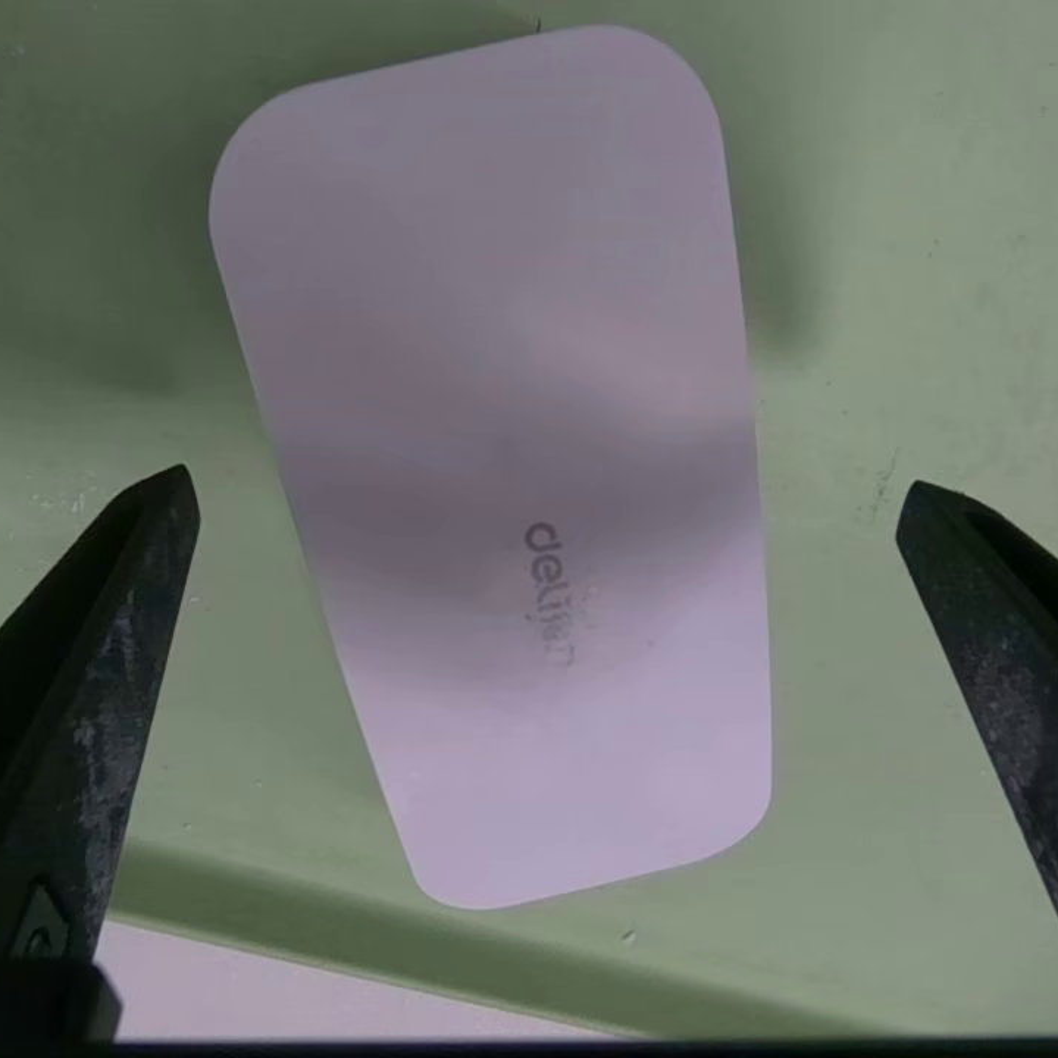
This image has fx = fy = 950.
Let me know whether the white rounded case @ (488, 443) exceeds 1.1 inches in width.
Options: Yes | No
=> Yes
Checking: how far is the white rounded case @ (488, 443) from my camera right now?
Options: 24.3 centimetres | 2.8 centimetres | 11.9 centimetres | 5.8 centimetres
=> 11.9 centimetres
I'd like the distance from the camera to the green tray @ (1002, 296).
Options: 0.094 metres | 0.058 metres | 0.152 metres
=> 0.152 metres
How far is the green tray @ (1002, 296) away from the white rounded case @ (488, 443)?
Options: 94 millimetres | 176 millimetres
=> 94 millimetres
